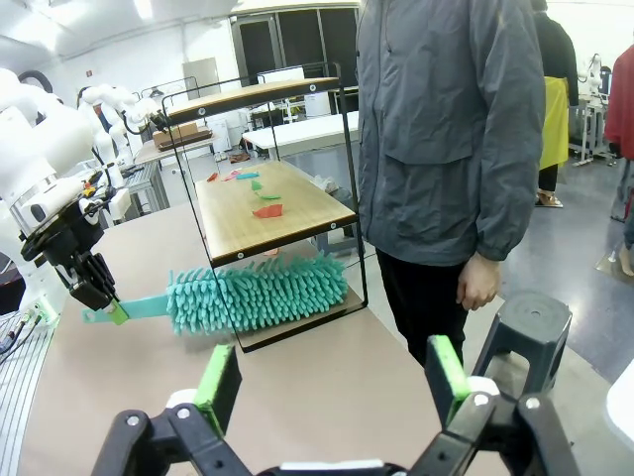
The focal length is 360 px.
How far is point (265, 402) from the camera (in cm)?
41.8
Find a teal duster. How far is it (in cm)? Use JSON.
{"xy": [257, 294], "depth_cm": 52.4}
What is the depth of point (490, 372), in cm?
122.3
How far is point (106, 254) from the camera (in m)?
0.896
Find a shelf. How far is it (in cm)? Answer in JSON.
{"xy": [247, 232], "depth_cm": 48.1}
